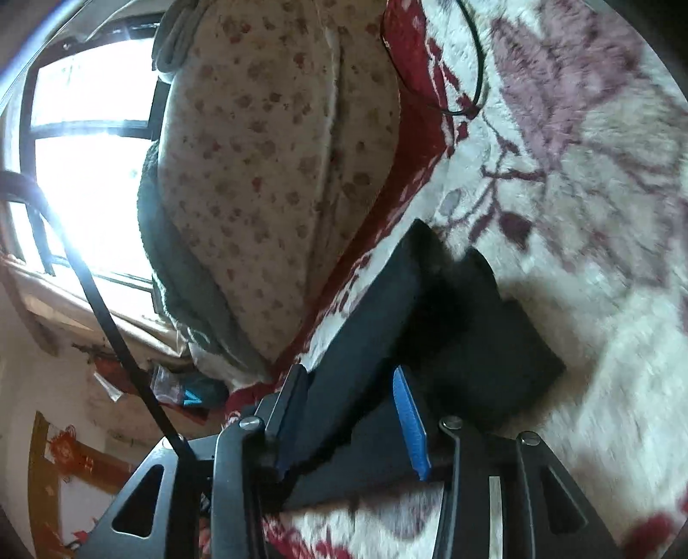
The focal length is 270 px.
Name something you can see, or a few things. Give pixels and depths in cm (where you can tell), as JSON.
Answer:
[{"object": "pants", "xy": [473, 336], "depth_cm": 11.8}, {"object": "thin black cable", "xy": [481, 64]}]

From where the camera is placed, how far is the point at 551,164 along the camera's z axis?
0.093 meters

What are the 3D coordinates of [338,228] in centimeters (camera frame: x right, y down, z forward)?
(-1.3, -12.7, 42.9)

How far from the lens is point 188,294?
69.7 centimetres

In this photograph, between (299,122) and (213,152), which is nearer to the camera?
(299,122)

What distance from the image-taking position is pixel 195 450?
0.062 m

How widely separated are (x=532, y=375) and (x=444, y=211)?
14.5 centimetres

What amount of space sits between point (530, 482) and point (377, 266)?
247 mm

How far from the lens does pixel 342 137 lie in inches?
12.97

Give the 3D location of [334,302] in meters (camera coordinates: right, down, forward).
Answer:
(-0.017, -0.005, 0.390)

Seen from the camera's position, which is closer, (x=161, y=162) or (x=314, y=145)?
(x=314, y=145)

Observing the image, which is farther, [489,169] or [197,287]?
[197,287]

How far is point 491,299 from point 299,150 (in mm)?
390

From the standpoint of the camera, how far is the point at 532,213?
0.110m

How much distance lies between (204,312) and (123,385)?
3.523 feet

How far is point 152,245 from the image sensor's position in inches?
23.81

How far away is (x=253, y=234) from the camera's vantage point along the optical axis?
1.719 ft

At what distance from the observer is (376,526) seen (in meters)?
0.135
